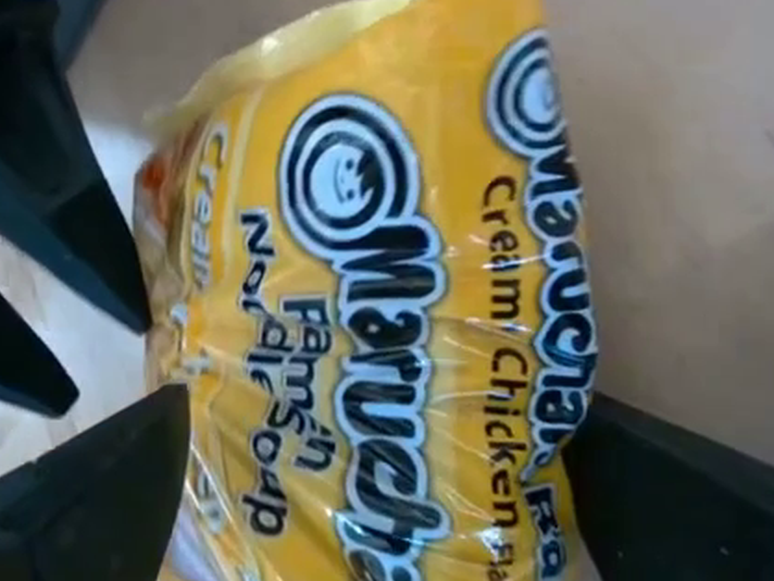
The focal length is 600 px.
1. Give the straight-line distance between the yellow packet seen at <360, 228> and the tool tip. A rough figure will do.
4 cm
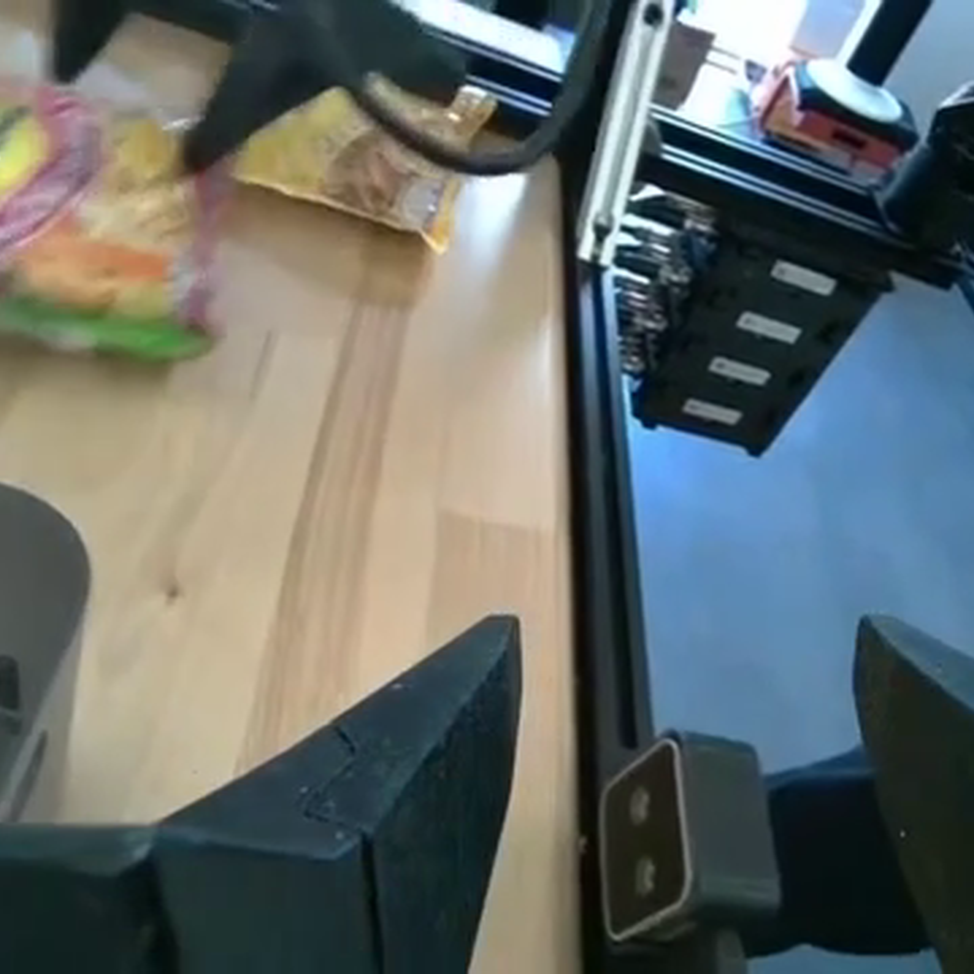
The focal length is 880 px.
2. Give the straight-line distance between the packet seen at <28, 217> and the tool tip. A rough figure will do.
28 cm
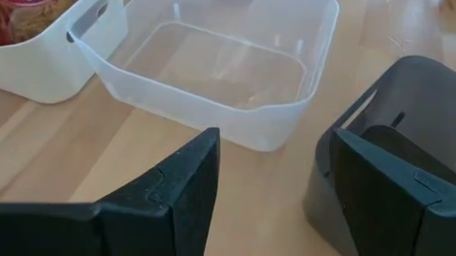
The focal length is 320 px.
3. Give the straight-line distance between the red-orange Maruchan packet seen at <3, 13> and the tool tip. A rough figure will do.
26 cm
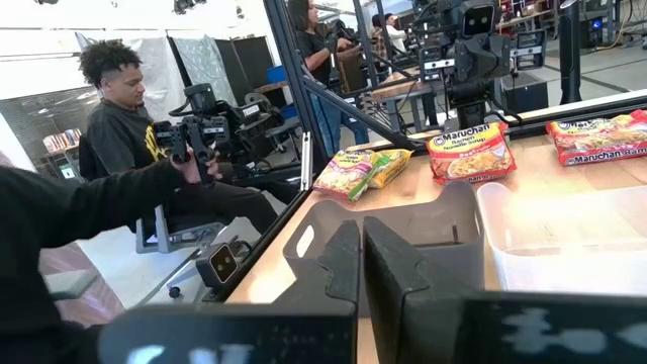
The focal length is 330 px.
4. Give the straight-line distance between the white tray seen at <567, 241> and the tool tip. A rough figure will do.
35 cm
